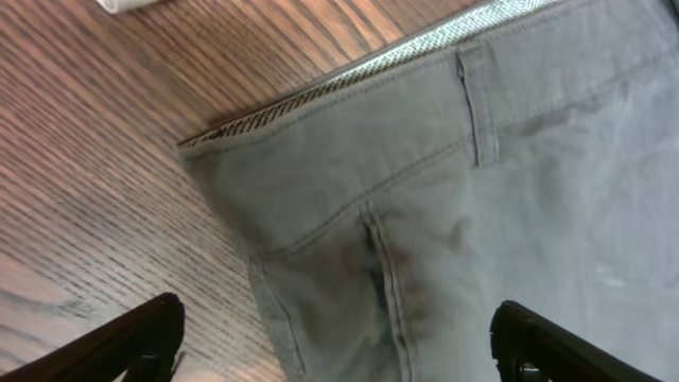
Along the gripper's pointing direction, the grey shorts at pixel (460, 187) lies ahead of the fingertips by 6.5 centimeters.
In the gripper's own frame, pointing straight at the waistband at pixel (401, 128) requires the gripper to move up.
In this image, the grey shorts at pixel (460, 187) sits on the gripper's right.
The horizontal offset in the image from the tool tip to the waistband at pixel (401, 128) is 2.5 centimeters right.
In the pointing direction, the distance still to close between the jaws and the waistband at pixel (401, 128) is 6.6 centimeters.
